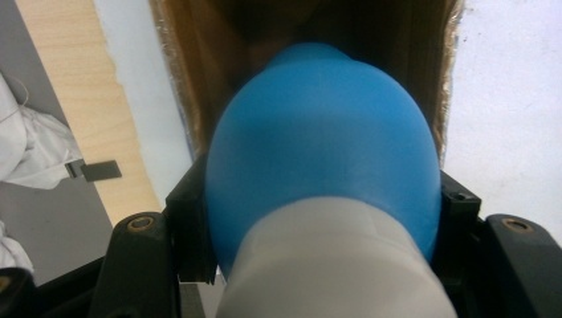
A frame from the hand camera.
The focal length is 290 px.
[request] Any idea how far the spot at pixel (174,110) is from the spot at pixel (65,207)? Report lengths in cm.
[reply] 114.8 cm
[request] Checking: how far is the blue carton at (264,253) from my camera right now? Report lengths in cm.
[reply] No blue carton visible
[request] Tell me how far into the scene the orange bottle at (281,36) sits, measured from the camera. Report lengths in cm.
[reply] No orange bottle in this image
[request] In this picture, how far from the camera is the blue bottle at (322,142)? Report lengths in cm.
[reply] 6.9 cm
